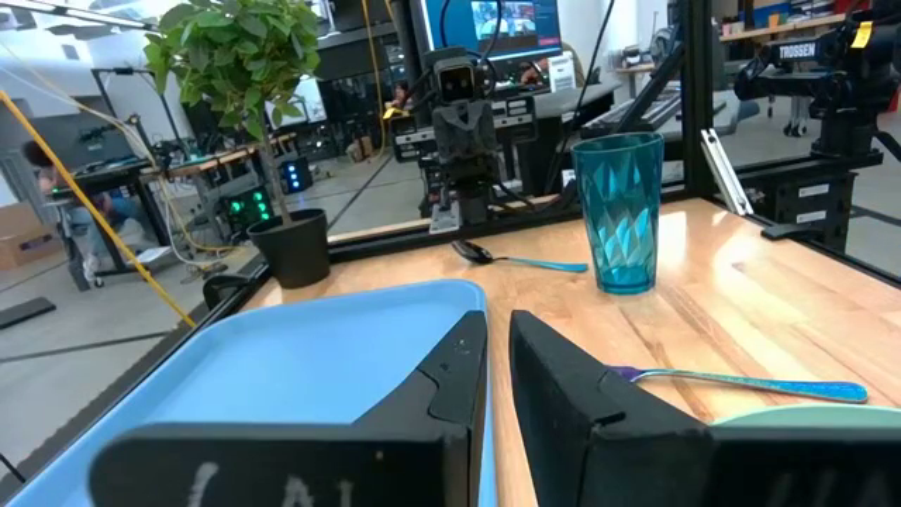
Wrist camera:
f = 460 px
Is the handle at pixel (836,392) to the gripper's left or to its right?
Right
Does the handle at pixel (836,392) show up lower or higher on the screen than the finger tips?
Lower
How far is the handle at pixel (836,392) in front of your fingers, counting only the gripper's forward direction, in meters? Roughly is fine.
0.16 meters
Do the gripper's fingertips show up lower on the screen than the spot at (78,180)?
Yes
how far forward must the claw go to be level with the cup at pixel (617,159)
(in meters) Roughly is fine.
0.34 meters
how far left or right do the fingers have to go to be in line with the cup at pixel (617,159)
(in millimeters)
142 millimeters right
